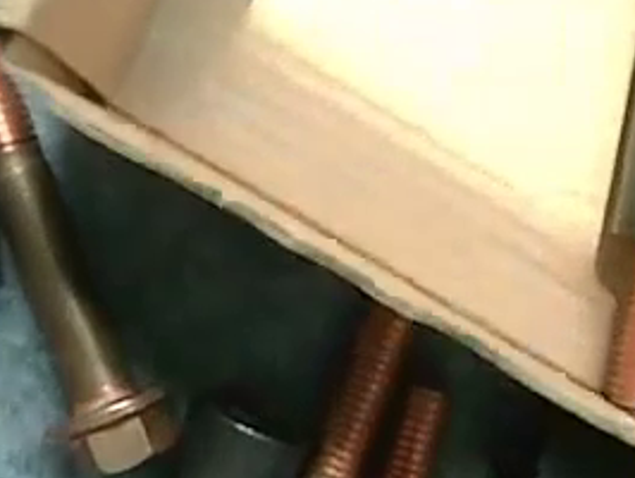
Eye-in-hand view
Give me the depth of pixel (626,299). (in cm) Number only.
16
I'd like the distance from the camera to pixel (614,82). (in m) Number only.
0.16
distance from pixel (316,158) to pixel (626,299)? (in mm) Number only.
50
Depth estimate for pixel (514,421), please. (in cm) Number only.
16
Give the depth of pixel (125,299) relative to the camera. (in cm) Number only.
16
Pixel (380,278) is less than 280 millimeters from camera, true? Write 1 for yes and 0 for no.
1
